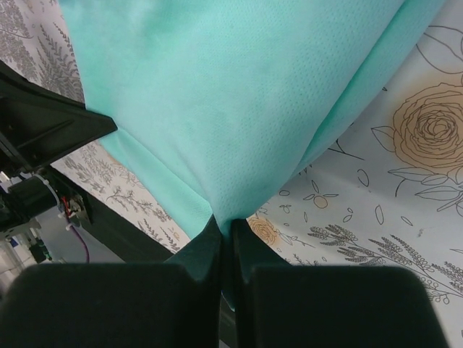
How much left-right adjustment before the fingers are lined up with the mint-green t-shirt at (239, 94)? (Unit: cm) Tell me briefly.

0.5 cm to the right or so.

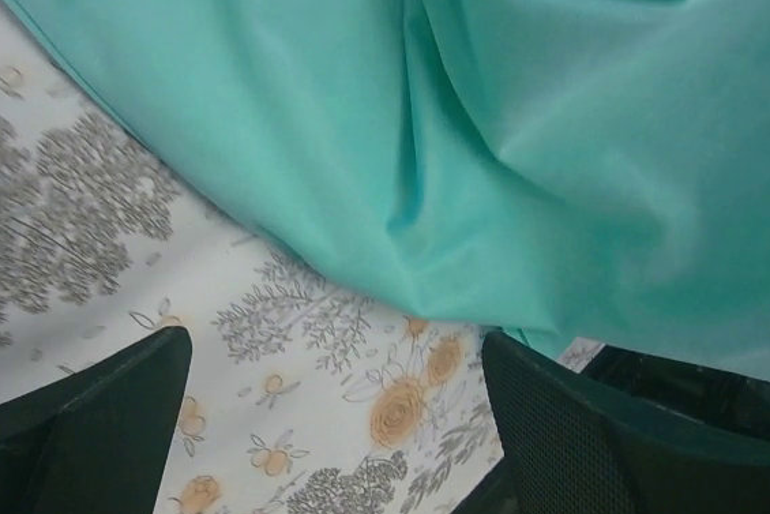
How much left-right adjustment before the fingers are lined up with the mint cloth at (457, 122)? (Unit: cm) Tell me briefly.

5.1 cm to the right or so.

